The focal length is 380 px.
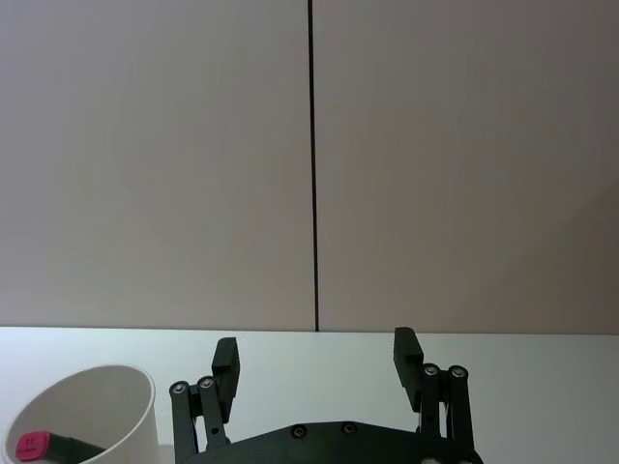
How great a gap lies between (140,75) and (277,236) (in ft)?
0.710

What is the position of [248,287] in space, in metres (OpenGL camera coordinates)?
(-0.074, -0.068, -0.471)

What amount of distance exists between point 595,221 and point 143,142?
49.1 centimetres

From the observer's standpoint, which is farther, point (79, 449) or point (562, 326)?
point (562, 326)

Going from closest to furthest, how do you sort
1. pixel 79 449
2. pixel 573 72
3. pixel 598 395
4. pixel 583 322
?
pixel 79 449, pixel 573 72, pixel 598 395, pixel 583 322

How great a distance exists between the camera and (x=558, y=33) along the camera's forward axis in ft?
1.101

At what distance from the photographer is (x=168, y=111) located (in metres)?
0.388

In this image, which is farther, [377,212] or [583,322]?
[583,322]

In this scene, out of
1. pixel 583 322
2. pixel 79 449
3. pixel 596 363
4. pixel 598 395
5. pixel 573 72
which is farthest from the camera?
pixel 583 322

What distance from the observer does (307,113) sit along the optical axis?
381mm

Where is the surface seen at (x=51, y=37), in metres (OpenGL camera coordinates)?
(-0.247, 0.188, -0.364)

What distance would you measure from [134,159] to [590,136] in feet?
1.531

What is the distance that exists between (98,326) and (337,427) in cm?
49.4

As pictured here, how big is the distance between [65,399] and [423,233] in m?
0.363

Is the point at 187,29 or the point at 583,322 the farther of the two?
the point at 583,322

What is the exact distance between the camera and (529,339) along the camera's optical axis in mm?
467

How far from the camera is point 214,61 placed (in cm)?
36.6

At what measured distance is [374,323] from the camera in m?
0.483

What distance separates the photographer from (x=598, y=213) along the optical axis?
402 millimetres

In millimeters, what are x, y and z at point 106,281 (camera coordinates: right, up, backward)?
(-254, -62, -478)

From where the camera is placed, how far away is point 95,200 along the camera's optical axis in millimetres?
433

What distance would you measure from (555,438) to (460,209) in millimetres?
234

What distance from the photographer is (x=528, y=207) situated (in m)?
0.406
